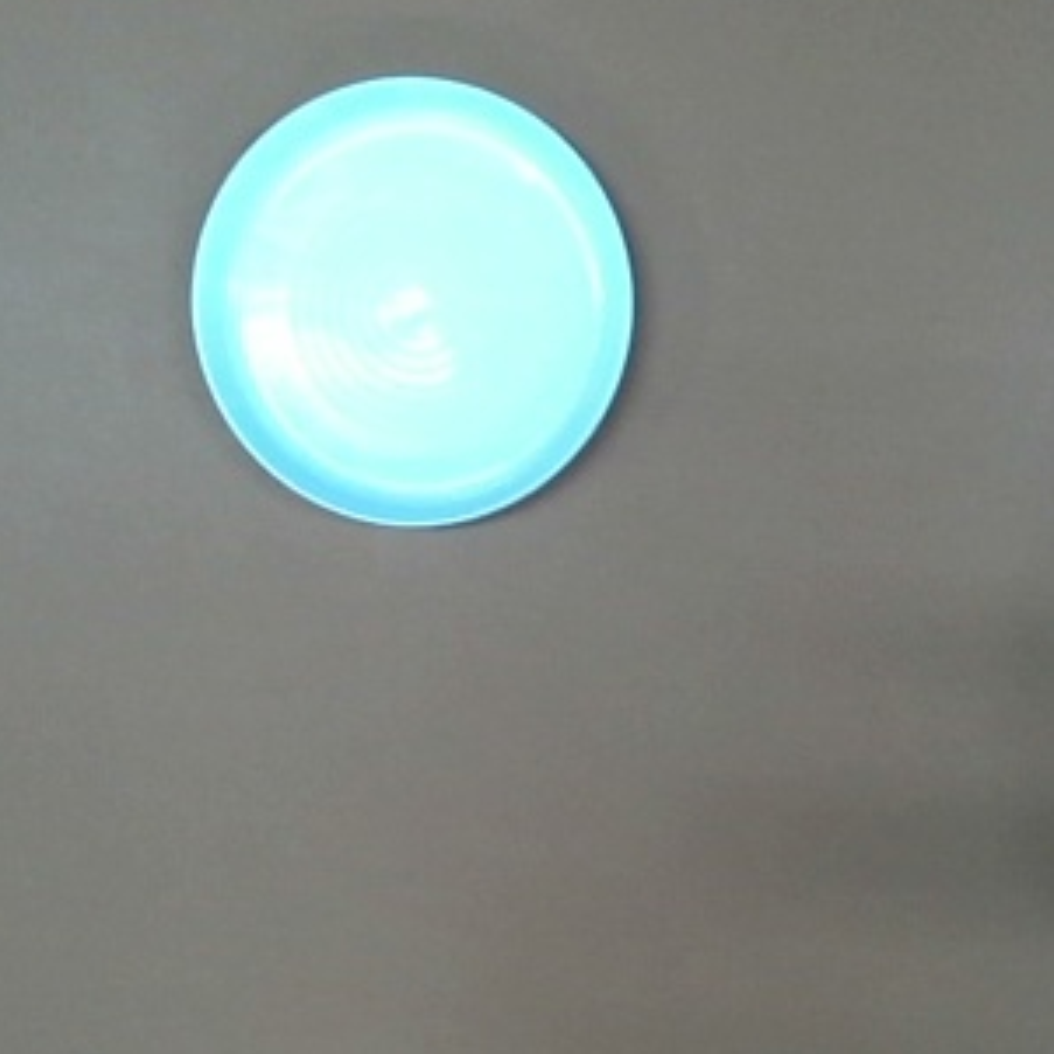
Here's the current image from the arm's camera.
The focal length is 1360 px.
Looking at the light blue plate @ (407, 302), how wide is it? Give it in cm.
18.4 cm
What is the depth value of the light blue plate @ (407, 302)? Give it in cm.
58.1 cm
